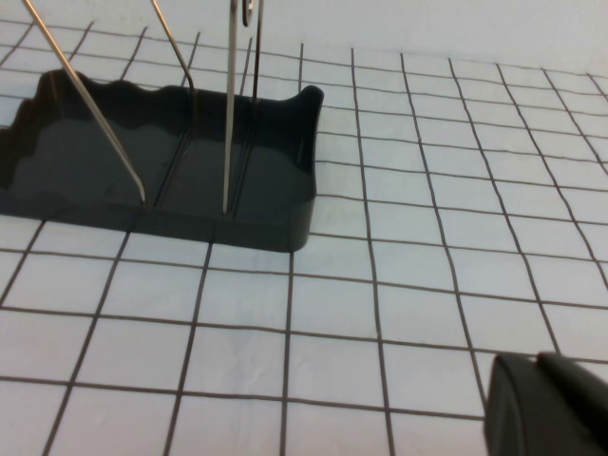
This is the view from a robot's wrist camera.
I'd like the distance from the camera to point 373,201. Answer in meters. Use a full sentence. From the look of it, point 373,201 is 0.389 m from the camera.
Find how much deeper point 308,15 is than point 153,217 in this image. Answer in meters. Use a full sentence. The range offset of point 308,15 beyond point 153,217 is 0.202 m.
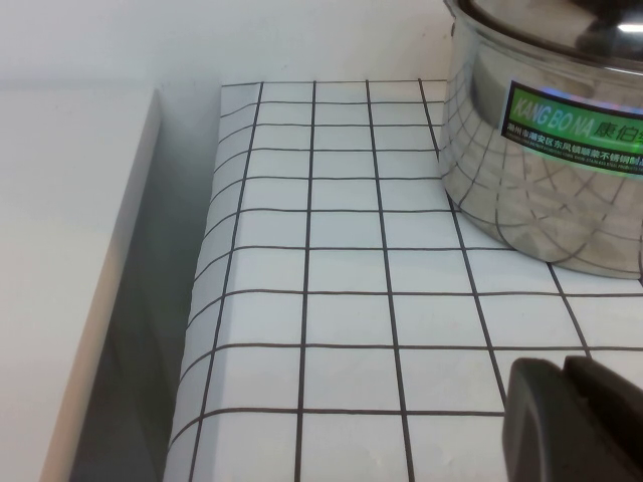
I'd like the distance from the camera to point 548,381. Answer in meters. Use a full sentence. From the look of it, point 548,381 is 0.099 m from the camera.
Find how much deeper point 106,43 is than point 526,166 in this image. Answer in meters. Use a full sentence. The range offset of point 106,43 beyond point 526,166 is 0.164 m.
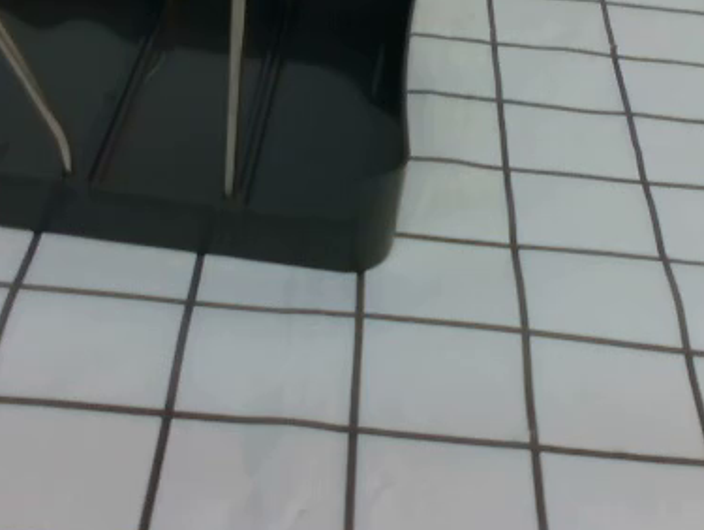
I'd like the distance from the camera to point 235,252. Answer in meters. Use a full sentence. From the look of it, point 235,252 is 0.342 m from the camera.
